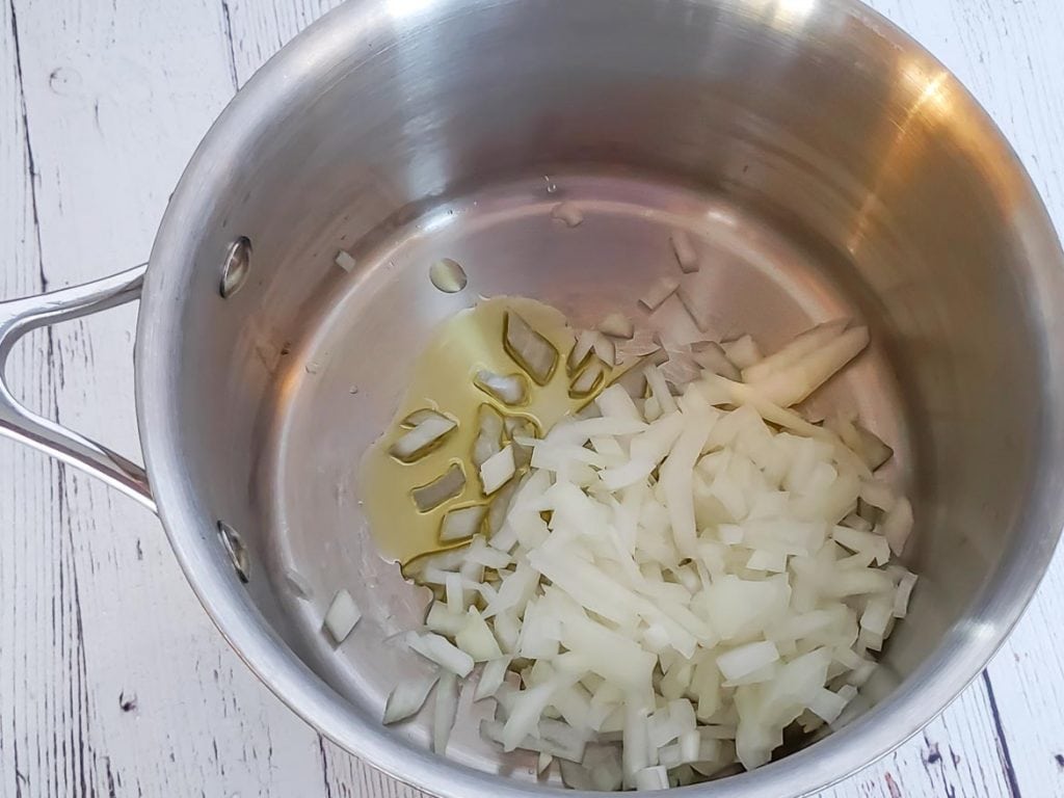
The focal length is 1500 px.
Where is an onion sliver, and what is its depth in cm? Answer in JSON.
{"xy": [529, 349], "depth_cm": 39.2}
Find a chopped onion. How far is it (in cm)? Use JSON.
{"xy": [669, 566], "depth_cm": 35.9}
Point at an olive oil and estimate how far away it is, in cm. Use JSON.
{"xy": [460, 405], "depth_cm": 39.1}
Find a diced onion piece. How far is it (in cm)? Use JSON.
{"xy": [810, 369], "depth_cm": 38.7}
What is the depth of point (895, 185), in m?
0.36
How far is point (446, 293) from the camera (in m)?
0.41
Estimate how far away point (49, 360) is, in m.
0.38
